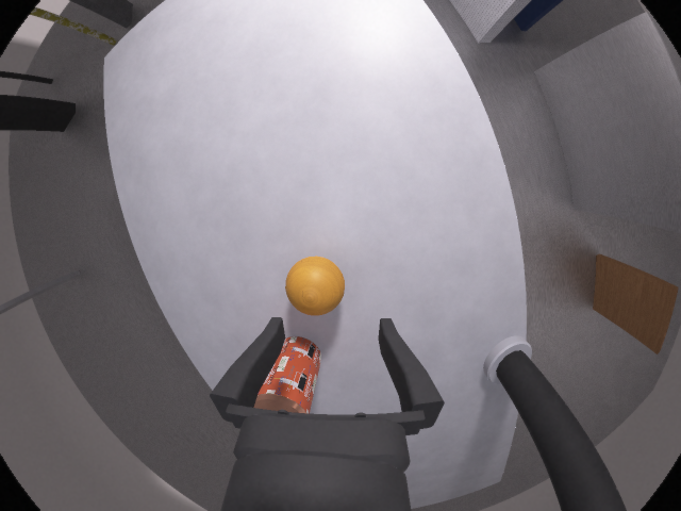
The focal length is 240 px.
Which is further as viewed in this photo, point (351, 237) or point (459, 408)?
point (459, 408)

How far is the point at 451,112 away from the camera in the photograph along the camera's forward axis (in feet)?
0.792

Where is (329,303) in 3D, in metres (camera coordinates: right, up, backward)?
(-0.011, -0.050, -0.248)

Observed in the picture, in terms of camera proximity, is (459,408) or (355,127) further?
(459,408)

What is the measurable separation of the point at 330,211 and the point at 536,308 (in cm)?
121.5

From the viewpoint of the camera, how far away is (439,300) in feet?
0.990

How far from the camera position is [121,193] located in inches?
11.58

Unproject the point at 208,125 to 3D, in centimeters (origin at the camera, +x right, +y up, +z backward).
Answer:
(-17.8, 17.5, -26.3)

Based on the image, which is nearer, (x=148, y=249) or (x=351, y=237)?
(x=351, y=237)

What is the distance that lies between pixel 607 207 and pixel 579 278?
48.0 cm

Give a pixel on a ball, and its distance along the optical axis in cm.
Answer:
[315, 285], 23.9 cm

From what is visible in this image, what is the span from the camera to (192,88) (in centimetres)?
24.9

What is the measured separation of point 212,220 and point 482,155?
0.359 meters

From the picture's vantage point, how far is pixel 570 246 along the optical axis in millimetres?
832

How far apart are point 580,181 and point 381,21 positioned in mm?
1121

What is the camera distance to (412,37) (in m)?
0.217

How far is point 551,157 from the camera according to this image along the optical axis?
0.743m

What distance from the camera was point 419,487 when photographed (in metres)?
0.451

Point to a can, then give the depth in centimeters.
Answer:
(292, 378), 24.4 centimeters
